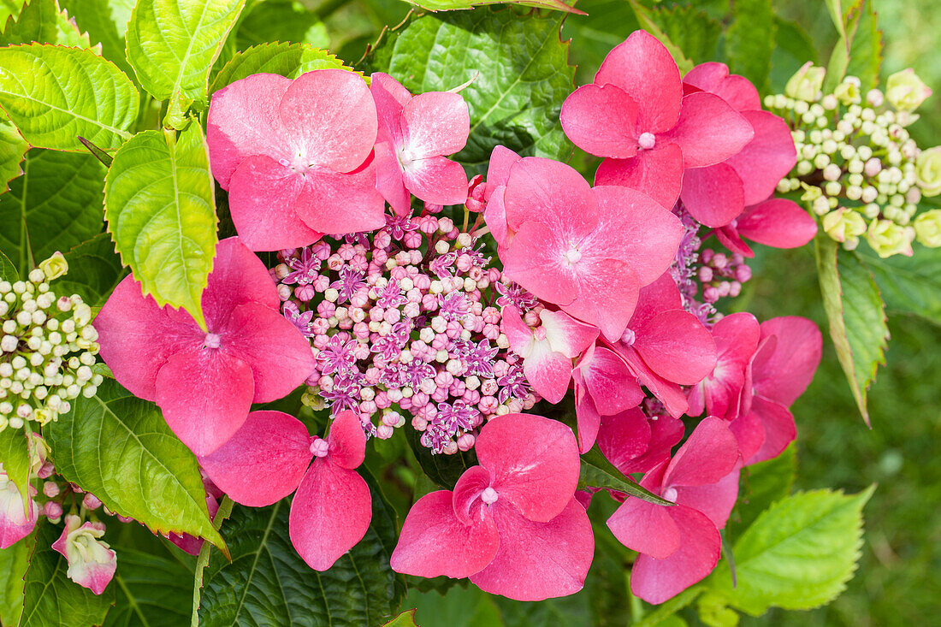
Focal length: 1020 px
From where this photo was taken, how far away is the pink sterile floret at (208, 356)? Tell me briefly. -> The pink sterile floret at (208, 356) sits about 0.234 metres away.
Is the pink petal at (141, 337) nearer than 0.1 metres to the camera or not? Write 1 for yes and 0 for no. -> 0
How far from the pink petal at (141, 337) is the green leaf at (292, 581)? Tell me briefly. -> approx 0.080 metres
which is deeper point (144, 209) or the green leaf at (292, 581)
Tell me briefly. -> The green leaf at (292, 581) is the farther one.
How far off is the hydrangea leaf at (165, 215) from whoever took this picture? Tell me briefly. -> 0.223 metres or so.
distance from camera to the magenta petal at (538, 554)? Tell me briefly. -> 0.245 metres from the camera.
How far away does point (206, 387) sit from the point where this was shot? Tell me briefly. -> Roughly 0.229 metres.
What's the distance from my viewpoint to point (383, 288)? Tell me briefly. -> 0.239 metres from the camera.
